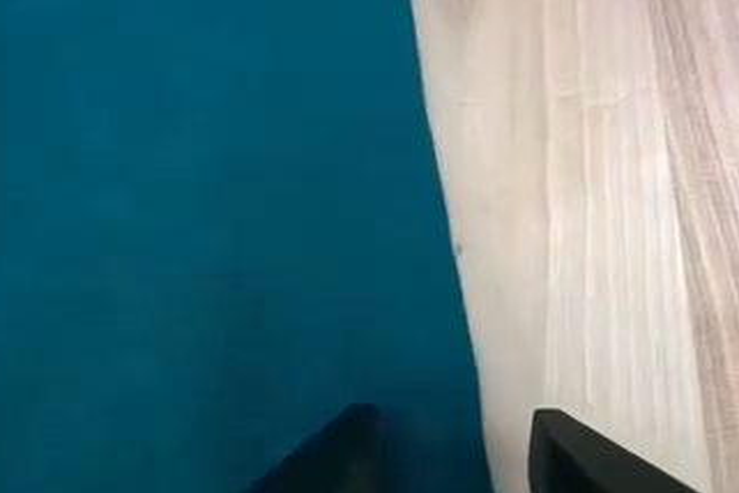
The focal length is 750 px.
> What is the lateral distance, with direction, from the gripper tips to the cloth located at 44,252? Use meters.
Taken left-right from the claw, the cloth located at 44,252 is located 0.06 meters to the left.
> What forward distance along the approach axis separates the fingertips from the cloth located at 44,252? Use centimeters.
In the pointing direction, the distance still to close between the jaws and the cloth located at 44,252 is 2 centimeters.
